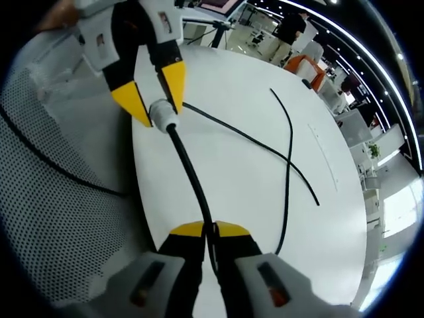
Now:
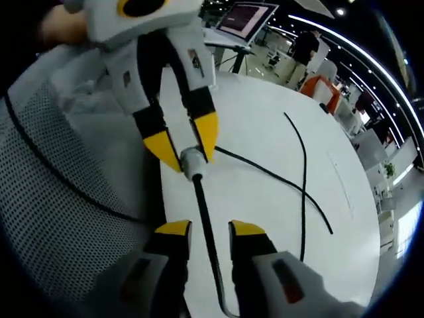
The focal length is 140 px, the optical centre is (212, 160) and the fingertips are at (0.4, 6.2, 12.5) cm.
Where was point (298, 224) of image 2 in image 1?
[281, 194]
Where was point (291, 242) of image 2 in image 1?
[274, 212]
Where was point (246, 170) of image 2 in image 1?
[225, 134]
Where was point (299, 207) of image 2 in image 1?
[283, 177]
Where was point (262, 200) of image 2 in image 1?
[243, 166]
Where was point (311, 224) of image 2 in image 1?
[296, 194]
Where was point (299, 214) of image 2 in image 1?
[282, 183]
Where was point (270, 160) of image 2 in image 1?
[252, 126]
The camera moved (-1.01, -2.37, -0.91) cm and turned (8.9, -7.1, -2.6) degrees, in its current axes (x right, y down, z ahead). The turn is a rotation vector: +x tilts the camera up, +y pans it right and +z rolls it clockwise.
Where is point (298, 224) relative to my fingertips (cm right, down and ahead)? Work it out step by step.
Same point in image 1: (281, 194)
Lens distortion: too large to triangulate
Estimated depth ≈ 22.7 cm
Right of the camera ≈ 17.8 cm
Down from the camera ≈ 13.1 cm
Offset = (right, down, depth) − fingertips = (17.8, 13.1, 22.7) − (0.4, 6.2, 12.5) = (17.4, 6.9, 10.2) cm
Is that point where the fingertips would close? no
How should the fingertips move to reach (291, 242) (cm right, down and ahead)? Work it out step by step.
Same point in image 1: (274, 212)
Lens distortion: too large to triangulate
Estimated depth ≈ 20.3 cm
Right of the camera ≈ 15.1 cm
Down from the camera ≈ 15.6 cm
Offset = (right, down, depth) − fingertips = (15.1, 15.6, 20.3) − (0.4, 6.2, 12.5) = (14.7, 9.4, 7.8) cm
Is that point where the fingertips would close? no
